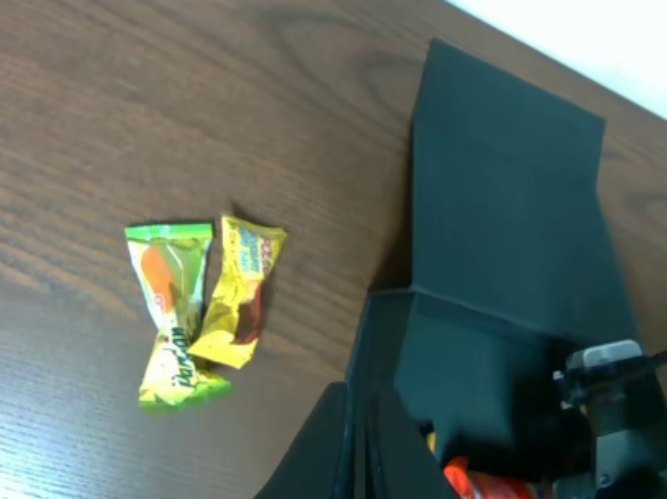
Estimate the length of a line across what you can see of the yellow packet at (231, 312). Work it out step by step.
True size ≈ 9.6 cm
Endpoints: (219, 363), (254, 225)
Size in pixels = √((254 - 219)² + (363 - 225)²) = 142 px
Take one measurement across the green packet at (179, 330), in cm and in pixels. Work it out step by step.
True size ≈ 12.1 cm
Endpoints: (171, 225), (186, 404)
Size in pixels = √((186 - 171)² + (404 - 225)²) = 180 px
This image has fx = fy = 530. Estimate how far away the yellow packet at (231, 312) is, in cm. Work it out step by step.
Distance from the camera = focal length × true size / size in pixels = 530 × 9.6 / 142 = 35.8 cm
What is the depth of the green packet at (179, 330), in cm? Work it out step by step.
Distance from the camera = focal length × true size / size in pixels = 530 × 12.1 / 180 = 35.6 cm
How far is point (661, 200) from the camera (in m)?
0.55
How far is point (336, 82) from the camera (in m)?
0.44
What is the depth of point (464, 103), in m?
0.48
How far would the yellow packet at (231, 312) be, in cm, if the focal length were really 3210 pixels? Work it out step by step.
Distance from the camera = focal length × true size / size in pixels = 3210 × 9.6 / 142 = 217.0 cm
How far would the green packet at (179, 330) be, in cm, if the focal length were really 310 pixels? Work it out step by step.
Distance from the camera = focal length × true size / size in pixels = 310 × 12.1 / 180 = 20.8 cm
